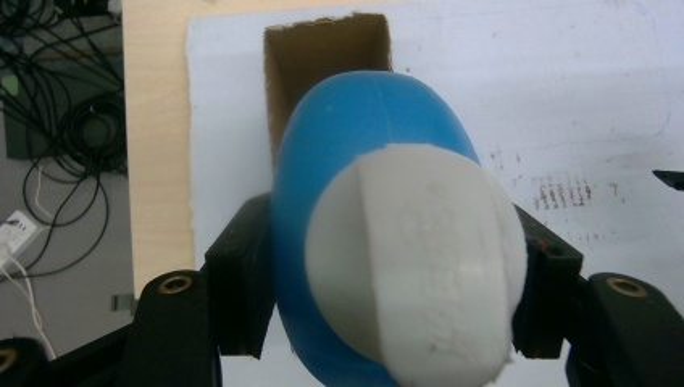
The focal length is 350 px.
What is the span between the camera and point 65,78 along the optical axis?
109.5cm

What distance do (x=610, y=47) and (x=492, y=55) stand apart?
0.150 m

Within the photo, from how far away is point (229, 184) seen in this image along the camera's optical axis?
1.412ft

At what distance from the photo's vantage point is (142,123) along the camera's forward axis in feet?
1.479

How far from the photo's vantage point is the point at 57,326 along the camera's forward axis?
3.540ft

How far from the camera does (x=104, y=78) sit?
1.091 meters

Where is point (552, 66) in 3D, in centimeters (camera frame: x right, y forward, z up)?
(26.5, 43.9, 16.1)

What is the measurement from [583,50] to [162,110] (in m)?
0.544

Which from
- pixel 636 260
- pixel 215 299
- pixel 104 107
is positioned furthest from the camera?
pixel 104 107

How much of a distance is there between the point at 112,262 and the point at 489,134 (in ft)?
3.797

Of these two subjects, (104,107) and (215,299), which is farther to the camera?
(104,107)

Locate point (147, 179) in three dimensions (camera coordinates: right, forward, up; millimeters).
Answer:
(-249, 445, 18)

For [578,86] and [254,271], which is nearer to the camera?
[254,271]

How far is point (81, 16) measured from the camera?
1.110 metres

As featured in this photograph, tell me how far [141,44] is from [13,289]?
1.099 metres

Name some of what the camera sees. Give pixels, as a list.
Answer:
- bottle (355, 145)
- white cap (418, 257)

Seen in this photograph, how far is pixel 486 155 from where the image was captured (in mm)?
430

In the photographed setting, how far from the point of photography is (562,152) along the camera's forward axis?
43.0 cm
